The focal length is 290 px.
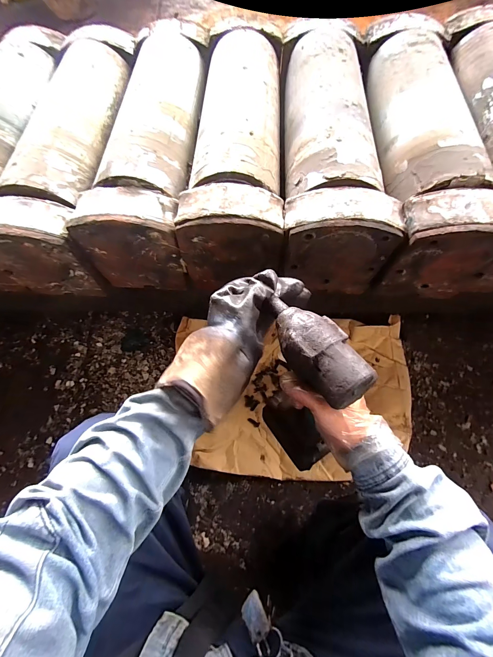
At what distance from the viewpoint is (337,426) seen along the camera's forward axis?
310mm

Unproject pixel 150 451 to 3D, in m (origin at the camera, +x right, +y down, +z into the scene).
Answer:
(-0.092, 0.118, 0.273)

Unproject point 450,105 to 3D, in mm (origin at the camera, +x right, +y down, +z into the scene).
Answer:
(325, -354, 456)

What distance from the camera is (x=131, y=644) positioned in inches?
12.47

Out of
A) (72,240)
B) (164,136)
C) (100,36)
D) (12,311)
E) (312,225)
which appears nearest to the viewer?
(312,225)

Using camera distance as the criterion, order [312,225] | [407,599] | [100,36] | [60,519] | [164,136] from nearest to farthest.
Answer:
[60,519], [407,599], [312,225], [164,136], [100,36]

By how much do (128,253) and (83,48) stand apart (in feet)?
1.661

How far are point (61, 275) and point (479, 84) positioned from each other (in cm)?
83.6

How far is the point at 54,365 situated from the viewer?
0.824 metres

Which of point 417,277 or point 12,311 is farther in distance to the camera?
point 12,311

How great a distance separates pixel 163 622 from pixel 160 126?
70.9cm

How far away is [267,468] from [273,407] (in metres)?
0.342

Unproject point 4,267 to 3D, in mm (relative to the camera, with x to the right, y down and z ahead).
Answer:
(-397, -101, 471)

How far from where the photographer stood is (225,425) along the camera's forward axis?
2.322 feet

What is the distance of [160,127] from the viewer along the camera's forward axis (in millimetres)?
489

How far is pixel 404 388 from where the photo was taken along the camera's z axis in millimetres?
752

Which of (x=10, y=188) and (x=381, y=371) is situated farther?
(x=381, y=371)

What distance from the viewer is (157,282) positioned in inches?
21.48

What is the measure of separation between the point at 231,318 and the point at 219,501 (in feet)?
1.874

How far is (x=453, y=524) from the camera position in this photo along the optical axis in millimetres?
273

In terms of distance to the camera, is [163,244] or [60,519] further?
[163,244]

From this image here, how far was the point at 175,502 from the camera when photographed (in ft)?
1.212

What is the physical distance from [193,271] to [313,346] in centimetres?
29.6
